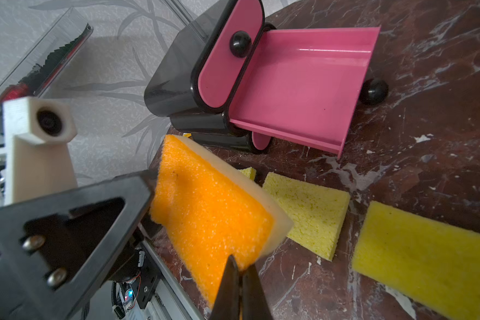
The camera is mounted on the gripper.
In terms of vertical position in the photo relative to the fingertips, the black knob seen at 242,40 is further up.
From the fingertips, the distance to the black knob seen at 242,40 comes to 0.24 m.
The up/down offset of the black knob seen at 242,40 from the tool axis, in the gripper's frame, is 0.11 m up.
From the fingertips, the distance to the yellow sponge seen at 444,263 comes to 0.18 m.
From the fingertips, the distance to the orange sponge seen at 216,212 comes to 0.03 m.
